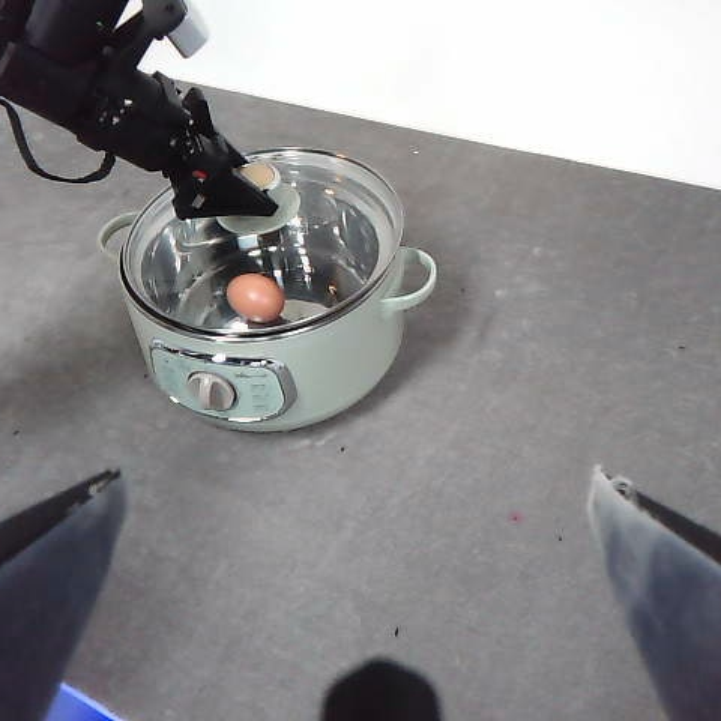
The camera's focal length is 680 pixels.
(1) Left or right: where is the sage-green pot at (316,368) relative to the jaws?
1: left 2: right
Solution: 1
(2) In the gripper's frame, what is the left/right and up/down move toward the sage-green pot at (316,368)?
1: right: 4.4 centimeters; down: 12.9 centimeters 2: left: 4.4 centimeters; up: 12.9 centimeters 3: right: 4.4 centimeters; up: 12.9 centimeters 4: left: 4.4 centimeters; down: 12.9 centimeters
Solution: 4
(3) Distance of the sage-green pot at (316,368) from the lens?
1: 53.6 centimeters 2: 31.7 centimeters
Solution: 1
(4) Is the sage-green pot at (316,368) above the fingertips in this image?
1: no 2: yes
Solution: 2
